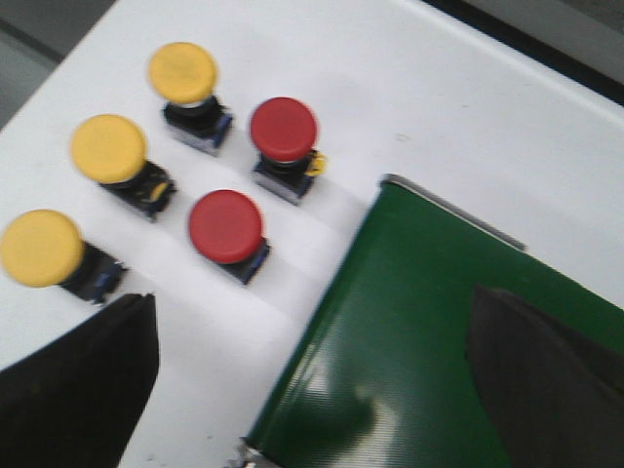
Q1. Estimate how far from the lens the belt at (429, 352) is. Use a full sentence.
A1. The camera sees the belt at (429, 352) at a depth of 23.3 cm.

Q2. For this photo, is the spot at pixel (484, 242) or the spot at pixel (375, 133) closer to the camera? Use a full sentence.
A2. Of the spot at pixel (484, 242) and the spot at pixel (375, 133), nearest the camera position is the spot at pixel (484, 242).

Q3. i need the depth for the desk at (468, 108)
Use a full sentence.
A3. In camera coordinates, the desk at (468, 108) has a depth of 35.7 cm.

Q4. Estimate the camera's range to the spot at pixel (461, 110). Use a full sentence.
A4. The distance between the lens and the spot at pixel (461, 110) is 35.5 cm.

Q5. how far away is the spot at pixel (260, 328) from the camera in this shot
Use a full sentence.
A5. The spot at pixel (260, 328) lies at roughly 29.4 cm from the camera.

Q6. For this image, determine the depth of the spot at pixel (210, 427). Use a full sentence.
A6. The estimated depth of the spot at pixel (210, 427) from the camera is 27.6 cm.

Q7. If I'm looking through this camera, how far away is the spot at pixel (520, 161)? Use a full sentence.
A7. In camera coordinates, the spot at pixel (520, 161) has a depth of 34.6 cm.

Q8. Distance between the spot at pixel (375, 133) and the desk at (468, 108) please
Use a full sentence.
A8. The desk at (468, 108) lies at a distance from the spot at pixel (375, 133) of about 7.4 cm.

